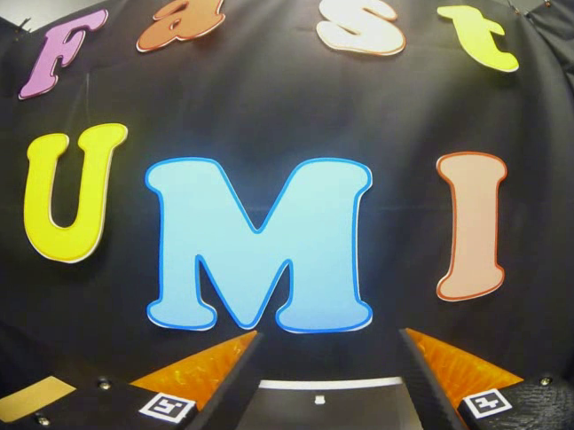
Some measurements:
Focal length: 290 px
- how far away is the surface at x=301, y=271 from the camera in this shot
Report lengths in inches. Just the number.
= 15.7
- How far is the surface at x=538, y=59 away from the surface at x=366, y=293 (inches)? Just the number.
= 32.5
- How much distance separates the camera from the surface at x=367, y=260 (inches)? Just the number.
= 15.7
